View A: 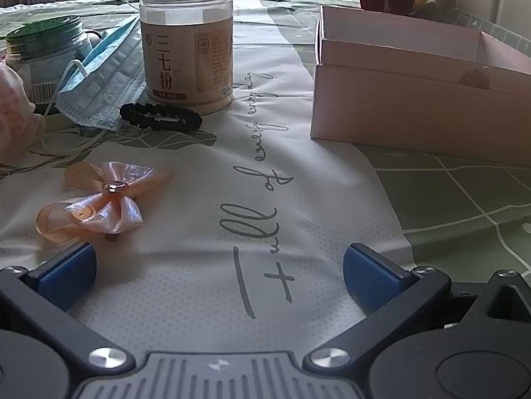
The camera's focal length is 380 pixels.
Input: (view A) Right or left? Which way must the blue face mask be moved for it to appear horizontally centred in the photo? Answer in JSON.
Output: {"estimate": "right"}
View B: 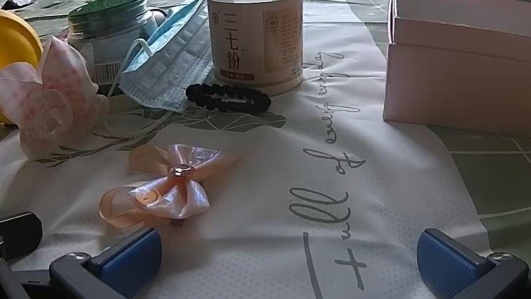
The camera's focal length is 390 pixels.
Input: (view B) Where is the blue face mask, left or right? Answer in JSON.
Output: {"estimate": "left"}
